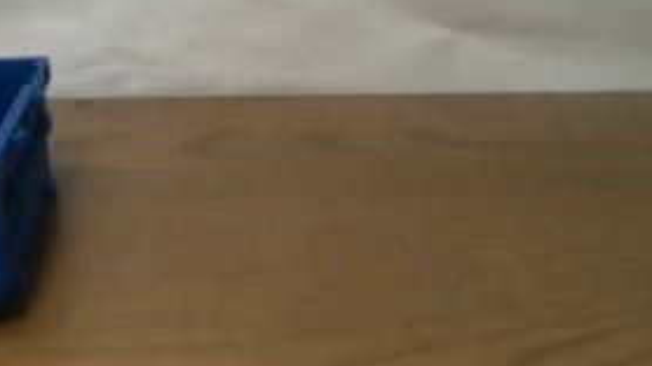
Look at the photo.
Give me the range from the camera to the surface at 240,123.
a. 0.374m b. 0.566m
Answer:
b. 0.566m
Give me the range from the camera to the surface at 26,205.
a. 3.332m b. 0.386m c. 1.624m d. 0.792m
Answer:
b. 0.386m
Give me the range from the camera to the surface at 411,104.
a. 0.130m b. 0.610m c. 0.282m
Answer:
b. 0.610m
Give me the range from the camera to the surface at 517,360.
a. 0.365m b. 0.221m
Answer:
a. 0.365m
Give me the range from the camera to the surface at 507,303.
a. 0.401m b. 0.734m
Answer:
a. 0.401m
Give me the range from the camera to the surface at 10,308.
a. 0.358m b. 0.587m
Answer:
a. 0.358m
